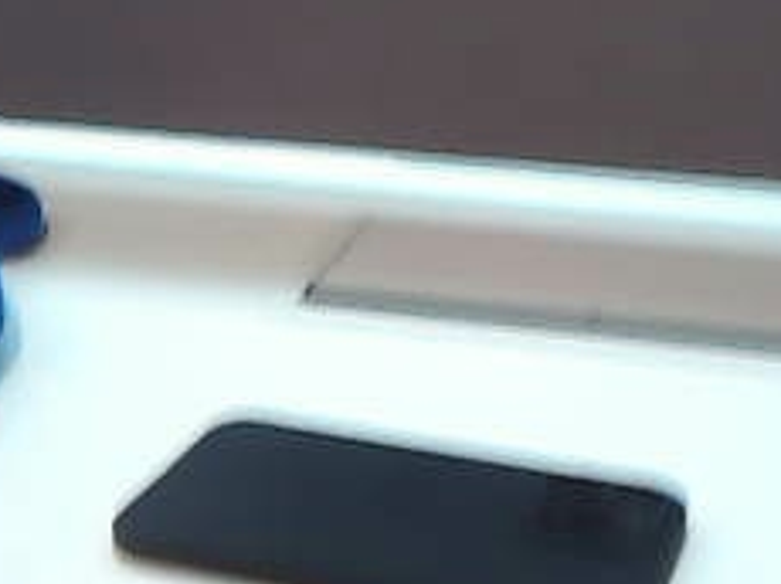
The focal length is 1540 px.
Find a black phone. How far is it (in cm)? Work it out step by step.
Location: (480, 541)
Opposite edges: (151, 487), (670, 574)
Apparent size = √((670 − 151)² + (574 − 487)²) = 526 px
Actual size ≈ 16.2 cm
Depth = focal length × actual size ÷ apparent size = 1540 × 16.2 ÷ 526 = 47.4 cm
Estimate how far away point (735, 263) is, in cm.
67.6
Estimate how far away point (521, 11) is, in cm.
69.5
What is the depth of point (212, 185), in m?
0.762
